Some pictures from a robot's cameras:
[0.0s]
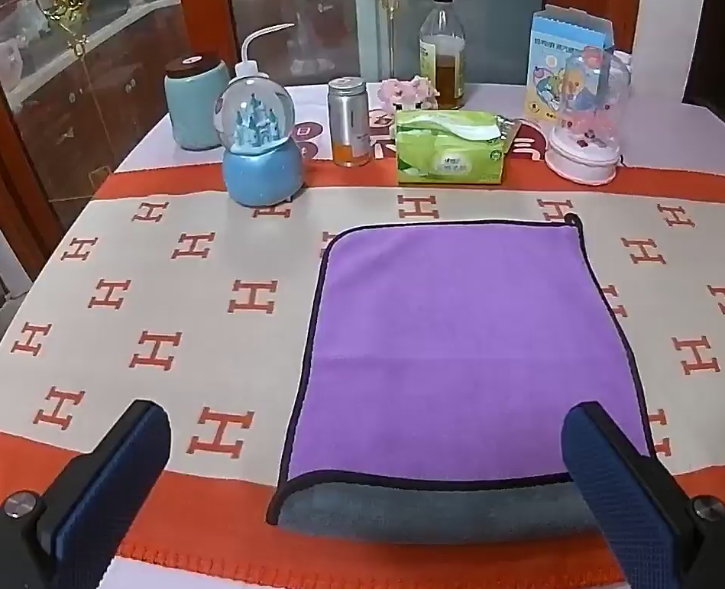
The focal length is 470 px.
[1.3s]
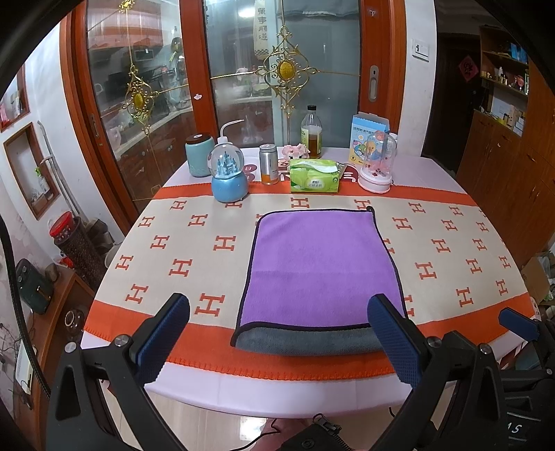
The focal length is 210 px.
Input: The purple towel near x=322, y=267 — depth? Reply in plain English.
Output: Looking through the camera, the purple towel near x=322, y=267 is about 399 millimetres away.
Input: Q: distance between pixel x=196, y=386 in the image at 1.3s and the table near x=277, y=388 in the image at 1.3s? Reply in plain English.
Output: A straight line from pixel x=196, y=386 in the image at 1.3s to the table near x=277, y=388 in the image at 1.3s would be 125 millimetres long.
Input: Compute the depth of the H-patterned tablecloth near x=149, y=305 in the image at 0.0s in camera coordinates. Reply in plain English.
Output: In camera coordinates, the H-patterned tablecloth near x=149, y=305 in the image at 0.0s has a depth of 464 millimetres.
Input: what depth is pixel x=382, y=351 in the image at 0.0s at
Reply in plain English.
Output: Pixel x=382, y=351 in the image at 0.0s has a depth from the camera of 403 millimetres.
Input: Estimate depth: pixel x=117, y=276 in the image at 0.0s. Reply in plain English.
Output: The distance between the lens and pixel x=117, y=276 in the image at 0.0s is 497 millimetres.
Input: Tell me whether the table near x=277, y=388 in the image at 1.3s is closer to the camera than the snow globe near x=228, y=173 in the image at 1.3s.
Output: yes
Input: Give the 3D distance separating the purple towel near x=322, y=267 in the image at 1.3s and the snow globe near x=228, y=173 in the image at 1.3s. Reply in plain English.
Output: As the crow flies, the purple towel near x=322, y=267 in the image at 1.3s to the snow globe near x=228, y=173 in the image at 1.3s is 335 millimetres.
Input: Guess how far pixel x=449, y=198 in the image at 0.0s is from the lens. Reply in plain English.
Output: Looking through the camera, pixel x=449, y=198 in the image at 0.0s is about 560 millimetres away.
